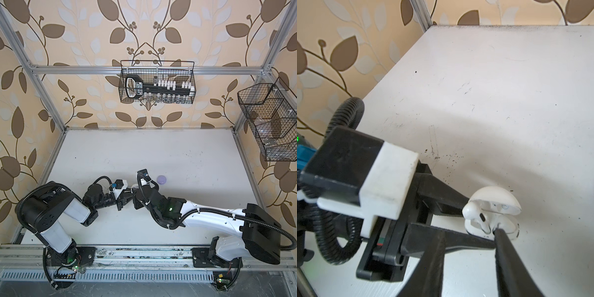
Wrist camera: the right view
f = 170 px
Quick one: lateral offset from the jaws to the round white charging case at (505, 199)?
Right 3.3 centimetres
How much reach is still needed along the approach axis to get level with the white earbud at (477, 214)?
Roughly 3.9 centimetres
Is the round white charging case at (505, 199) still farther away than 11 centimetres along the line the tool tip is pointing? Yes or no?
No
